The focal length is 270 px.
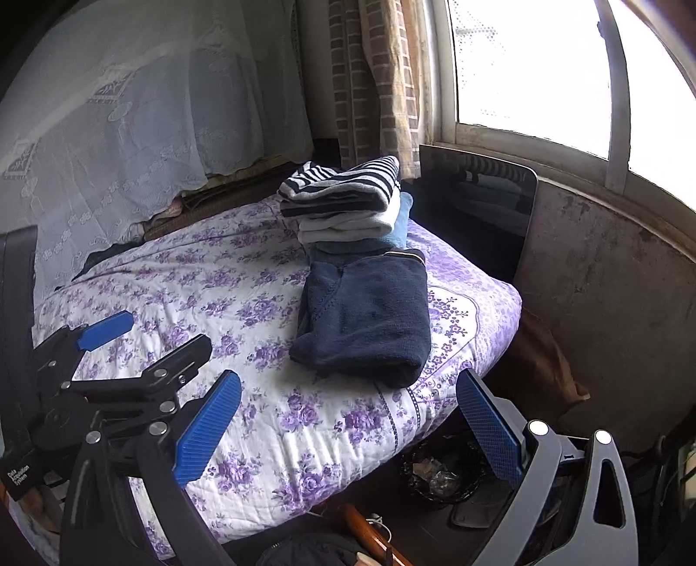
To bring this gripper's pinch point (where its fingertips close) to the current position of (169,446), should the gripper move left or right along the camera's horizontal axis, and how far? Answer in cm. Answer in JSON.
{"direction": "left", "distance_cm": 5.9}

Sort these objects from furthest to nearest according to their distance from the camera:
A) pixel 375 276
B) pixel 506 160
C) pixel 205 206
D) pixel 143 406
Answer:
pixel 205 206, pixel 506 160, pixel 375 276, pixel 143 406

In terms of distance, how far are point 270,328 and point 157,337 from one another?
23.2 centimetres

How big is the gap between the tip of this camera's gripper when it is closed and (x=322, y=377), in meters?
0.201

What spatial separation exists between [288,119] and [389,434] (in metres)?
1.082

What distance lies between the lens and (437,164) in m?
0.720

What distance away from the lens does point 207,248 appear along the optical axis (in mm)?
607

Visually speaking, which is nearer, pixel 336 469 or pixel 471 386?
pixel 471 386

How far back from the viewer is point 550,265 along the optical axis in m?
0.538

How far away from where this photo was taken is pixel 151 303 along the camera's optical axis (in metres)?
0.463

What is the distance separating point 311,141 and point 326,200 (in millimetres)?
684

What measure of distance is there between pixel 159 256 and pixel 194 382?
47.1cm

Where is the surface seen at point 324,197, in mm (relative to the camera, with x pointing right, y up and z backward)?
(-44, 168, -431)

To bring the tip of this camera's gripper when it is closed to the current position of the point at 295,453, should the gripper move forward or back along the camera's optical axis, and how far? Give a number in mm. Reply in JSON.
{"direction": "forward", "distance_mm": 117}

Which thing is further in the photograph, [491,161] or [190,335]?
[491,161]

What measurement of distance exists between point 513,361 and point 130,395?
0.729 meters

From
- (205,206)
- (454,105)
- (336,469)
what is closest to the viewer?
(336,469)

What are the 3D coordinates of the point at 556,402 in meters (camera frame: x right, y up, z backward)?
(0.485, -0.249, -0.458)

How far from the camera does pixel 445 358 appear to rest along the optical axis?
329 millimetres

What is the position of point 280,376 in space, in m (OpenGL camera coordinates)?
(-0.089, -0.100, -0.321)

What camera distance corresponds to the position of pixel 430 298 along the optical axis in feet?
1.335

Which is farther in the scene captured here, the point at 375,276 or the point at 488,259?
the point at 488,259

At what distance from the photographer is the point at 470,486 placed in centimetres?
61.4

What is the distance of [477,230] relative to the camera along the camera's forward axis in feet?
2.332

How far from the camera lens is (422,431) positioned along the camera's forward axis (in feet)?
0.994

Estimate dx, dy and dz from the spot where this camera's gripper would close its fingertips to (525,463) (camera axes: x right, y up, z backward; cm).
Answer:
(5.6, -1.7, 6.9)

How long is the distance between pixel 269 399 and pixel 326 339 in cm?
10.2
